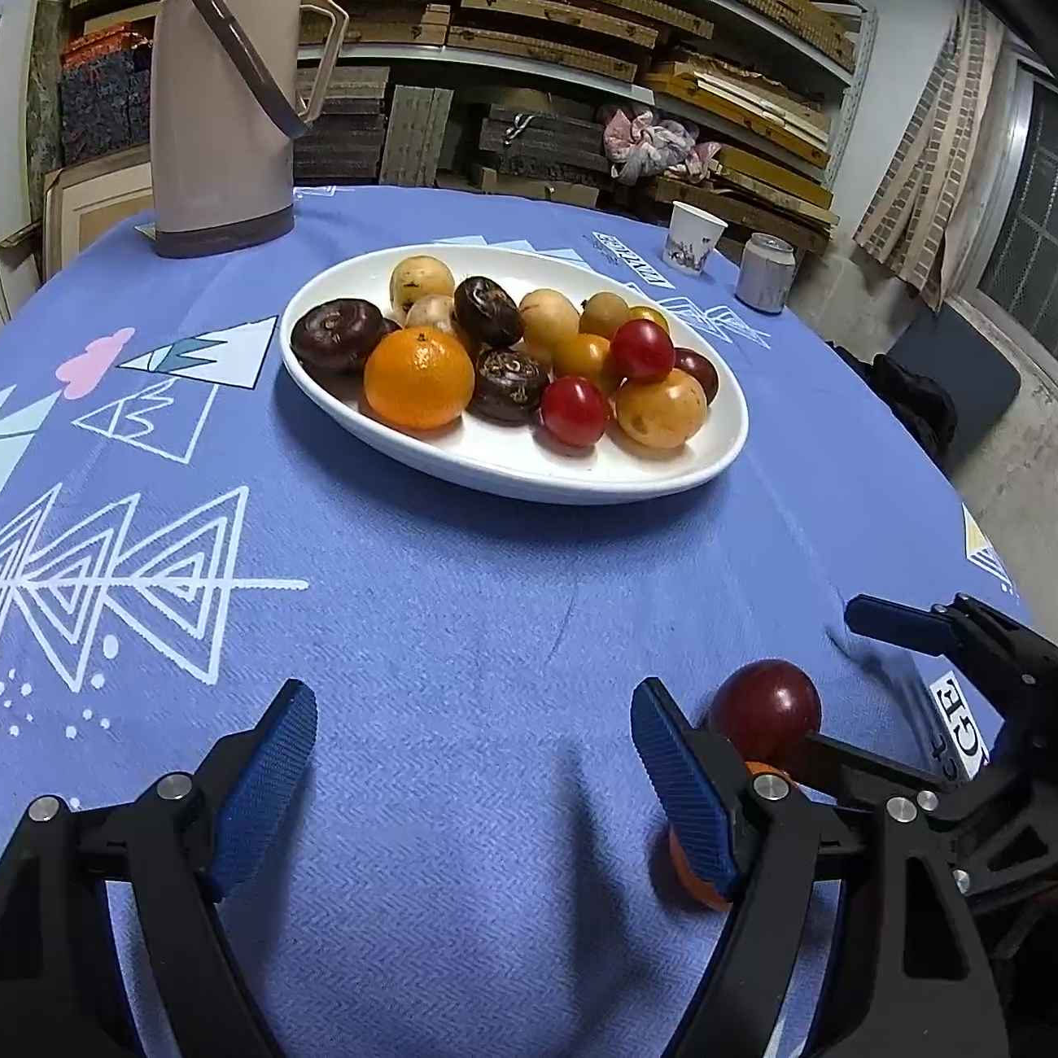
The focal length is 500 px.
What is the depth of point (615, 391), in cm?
23.4
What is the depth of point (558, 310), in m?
0.246
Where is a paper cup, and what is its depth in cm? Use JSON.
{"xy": [692, 233], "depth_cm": 46.5}
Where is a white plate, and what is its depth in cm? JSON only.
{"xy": [538, 479], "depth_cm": 16.9}
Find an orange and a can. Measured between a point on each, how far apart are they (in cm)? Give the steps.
Orange: pixel (421, 369), depth ≈ 19.3 cm
Can: pixel (768, 262), depth ≈ 42.7 cm
Gap across the image ≈ 44.0 cm
Depth gap = 42.7 − 19.3 = 23.4 cm
Distance = √(gap across the image² + depth gap²) = √(44.0² + 23.4²) = 49.8 cm
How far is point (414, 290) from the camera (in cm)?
24.3
